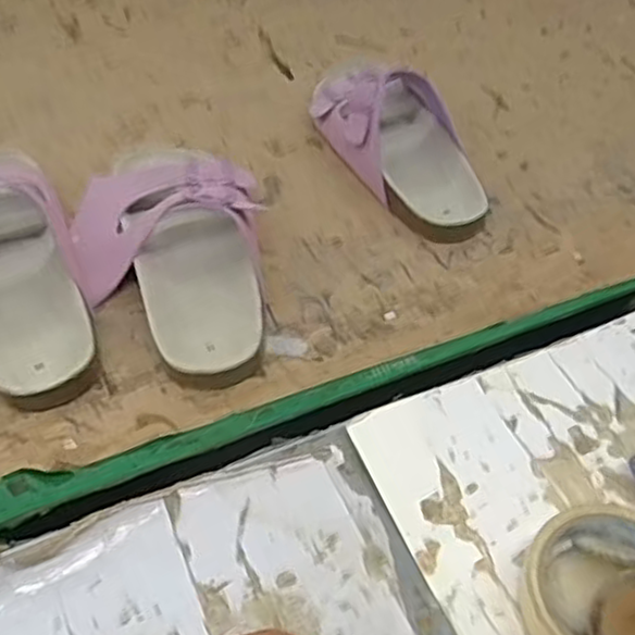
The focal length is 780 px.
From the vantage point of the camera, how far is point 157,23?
80.0cm

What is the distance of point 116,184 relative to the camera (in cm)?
62.3

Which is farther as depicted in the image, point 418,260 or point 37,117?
point 37,117

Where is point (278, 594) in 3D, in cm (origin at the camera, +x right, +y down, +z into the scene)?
(-1.9, 14.2, 39.8)

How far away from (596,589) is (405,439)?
13.8cm

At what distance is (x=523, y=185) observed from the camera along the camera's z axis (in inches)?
25.27

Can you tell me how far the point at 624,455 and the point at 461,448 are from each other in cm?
10.2

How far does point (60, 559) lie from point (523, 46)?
66.0 centimetres

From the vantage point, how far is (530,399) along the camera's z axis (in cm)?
48.3

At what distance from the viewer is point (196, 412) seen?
0.484 meters

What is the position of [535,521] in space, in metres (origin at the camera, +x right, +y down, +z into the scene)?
(0.123, 0.116, 0.424)

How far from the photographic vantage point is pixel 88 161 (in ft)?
2.139

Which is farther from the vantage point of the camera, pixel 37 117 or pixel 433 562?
pixel 37 117

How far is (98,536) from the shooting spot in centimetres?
40.9

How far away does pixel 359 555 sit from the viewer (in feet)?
1.346

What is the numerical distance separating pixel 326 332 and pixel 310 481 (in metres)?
0.122

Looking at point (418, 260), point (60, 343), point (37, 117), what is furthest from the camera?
point (37, 117)

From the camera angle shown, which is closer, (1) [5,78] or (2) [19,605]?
(2) [19,605]

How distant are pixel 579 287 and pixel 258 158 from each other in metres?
0.286

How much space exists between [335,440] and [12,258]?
264 mm

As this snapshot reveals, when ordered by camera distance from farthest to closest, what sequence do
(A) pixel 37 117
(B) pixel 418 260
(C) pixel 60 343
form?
(A) pixel 37 117 > (B) pixel 418 260 > (C) pixel 60 343

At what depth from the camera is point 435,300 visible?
54.7cm

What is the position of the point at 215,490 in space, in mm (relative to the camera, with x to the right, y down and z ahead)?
(-54, 95, 432)
